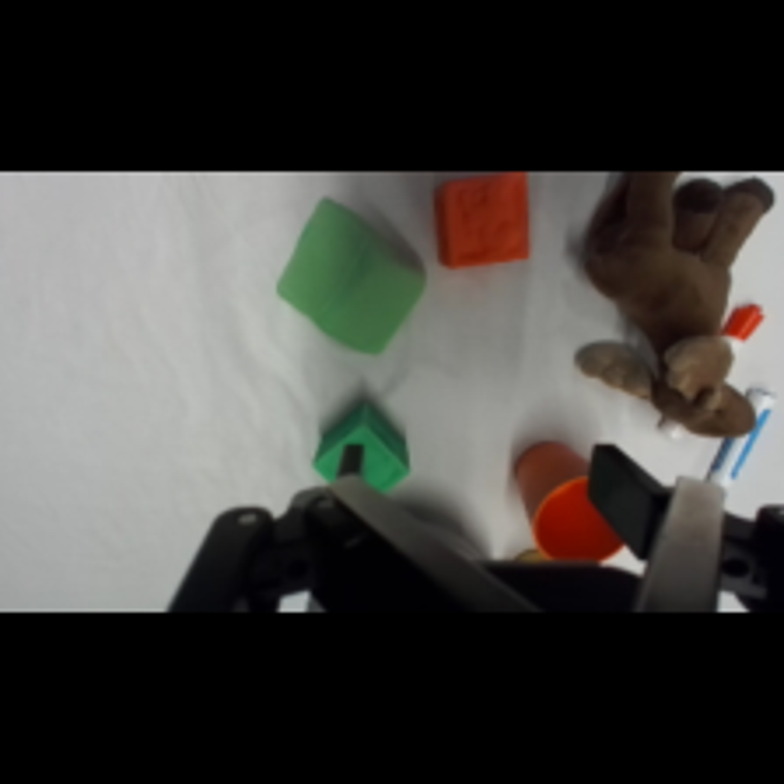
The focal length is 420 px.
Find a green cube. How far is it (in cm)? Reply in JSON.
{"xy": [348, 281], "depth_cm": 29.4}
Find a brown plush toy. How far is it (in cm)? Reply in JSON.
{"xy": [666, 260], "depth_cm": 28.6}
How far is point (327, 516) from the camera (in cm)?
10.3
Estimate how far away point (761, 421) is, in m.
0.377
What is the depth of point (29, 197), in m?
0.316
